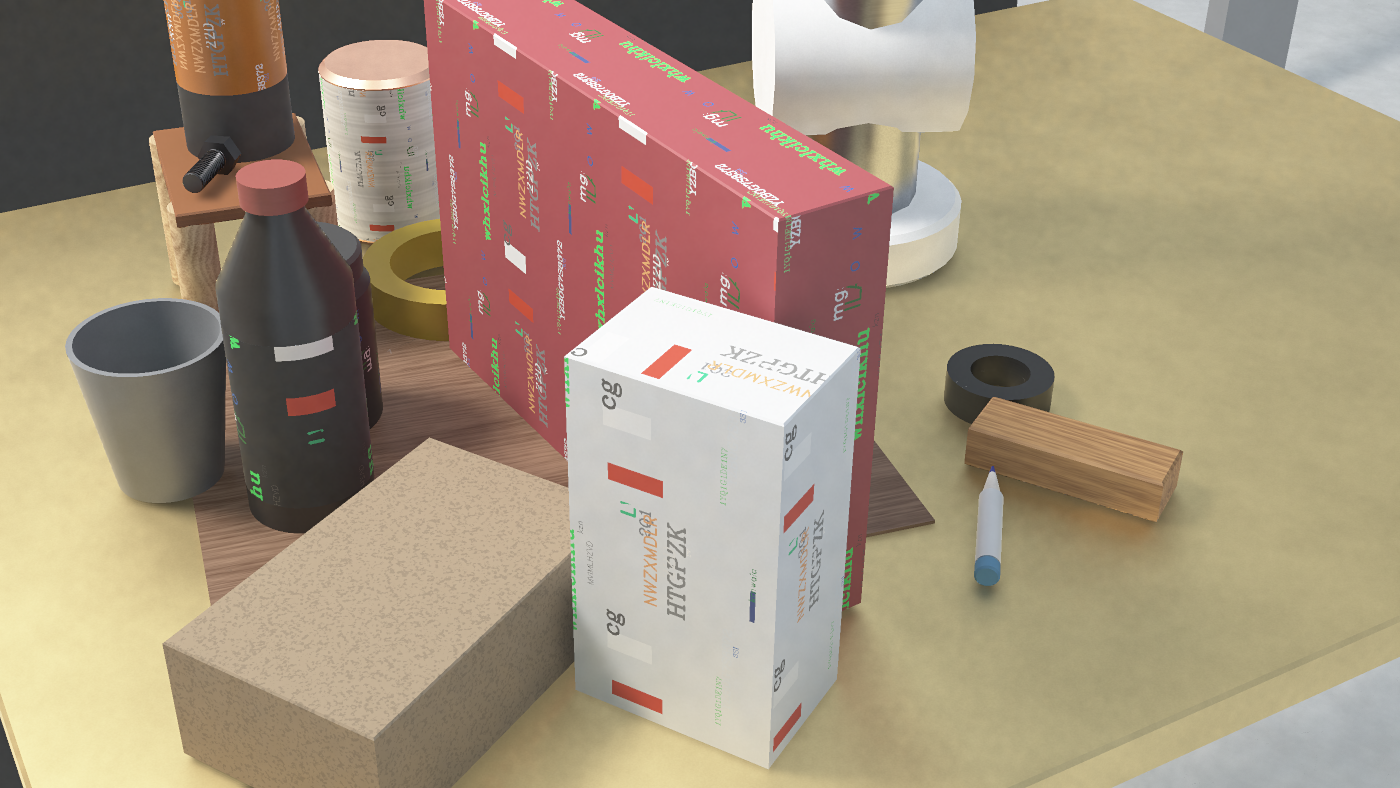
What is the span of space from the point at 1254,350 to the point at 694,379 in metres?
0.474

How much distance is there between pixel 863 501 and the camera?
2.496ft

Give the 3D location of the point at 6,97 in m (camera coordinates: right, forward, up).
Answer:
(-0.483, 1.214, 0.206)

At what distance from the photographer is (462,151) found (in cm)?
88.4

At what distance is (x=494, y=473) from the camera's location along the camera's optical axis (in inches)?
30.48

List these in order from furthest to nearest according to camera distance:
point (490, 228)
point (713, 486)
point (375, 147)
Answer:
point (375, 147)
point (490, 228)
point (713, 486)

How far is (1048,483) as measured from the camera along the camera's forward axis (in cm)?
87.2

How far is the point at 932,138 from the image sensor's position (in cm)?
123.6

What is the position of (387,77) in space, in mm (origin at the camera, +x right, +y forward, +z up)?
(-185, 1032, 187)

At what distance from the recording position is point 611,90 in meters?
0.759

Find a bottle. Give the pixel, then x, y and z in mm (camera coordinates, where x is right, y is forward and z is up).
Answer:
[292, 355], at (-182, 781, 17)

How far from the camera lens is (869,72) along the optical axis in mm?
987

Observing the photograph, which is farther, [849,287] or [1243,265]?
[1243,265]

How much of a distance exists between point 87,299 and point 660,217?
0.453 metres

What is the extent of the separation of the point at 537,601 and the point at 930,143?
62.2cm

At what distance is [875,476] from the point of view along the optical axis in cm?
87.9

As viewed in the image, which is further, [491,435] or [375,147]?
[375,147]

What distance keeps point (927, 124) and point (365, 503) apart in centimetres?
43.8

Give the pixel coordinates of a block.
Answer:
[1074, 458]
